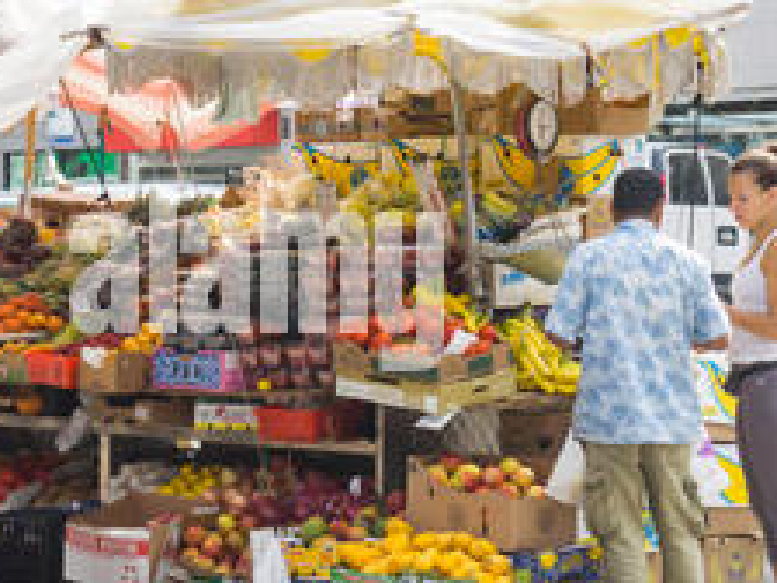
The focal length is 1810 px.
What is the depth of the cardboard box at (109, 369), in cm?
845.3
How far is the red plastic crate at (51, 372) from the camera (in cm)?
871.1
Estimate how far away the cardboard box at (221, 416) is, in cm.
822.7
